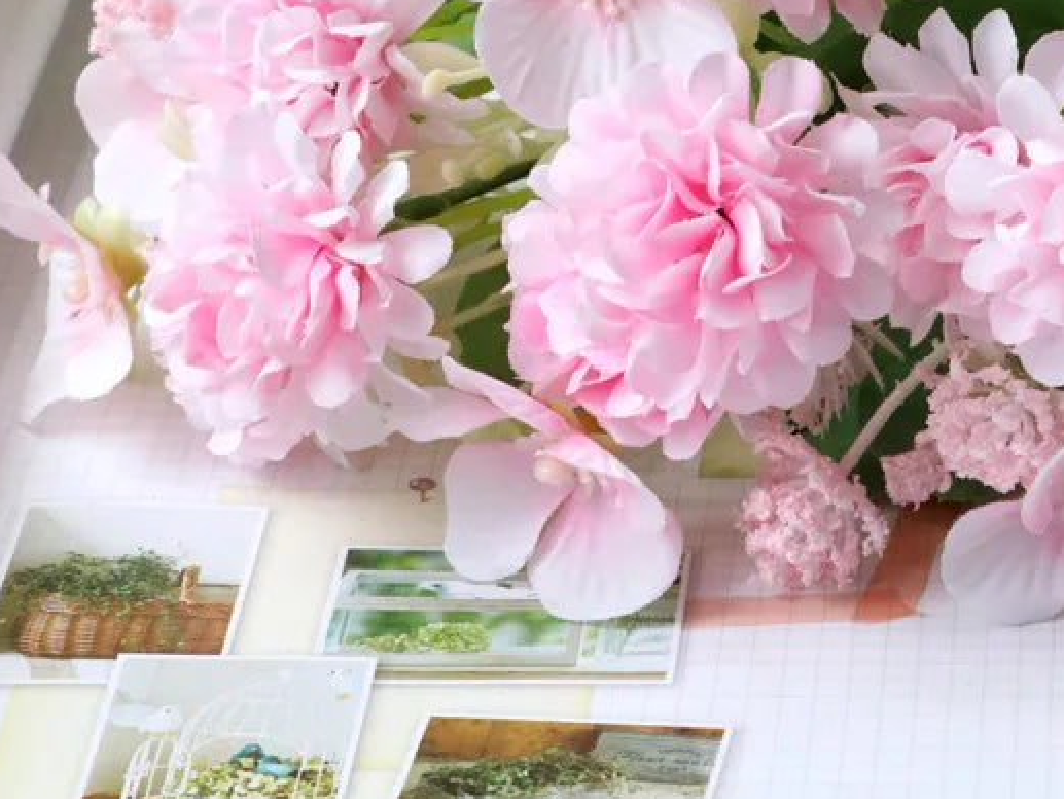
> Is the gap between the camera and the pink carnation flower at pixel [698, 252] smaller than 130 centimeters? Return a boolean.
true
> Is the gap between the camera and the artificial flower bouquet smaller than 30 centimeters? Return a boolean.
false
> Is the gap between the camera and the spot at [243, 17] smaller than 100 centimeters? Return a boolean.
true
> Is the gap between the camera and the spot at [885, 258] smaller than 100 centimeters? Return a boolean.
true
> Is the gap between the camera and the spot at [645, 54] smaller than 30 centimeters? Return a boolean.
false
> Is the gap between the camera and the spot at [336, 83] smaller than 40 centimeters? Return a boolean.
false
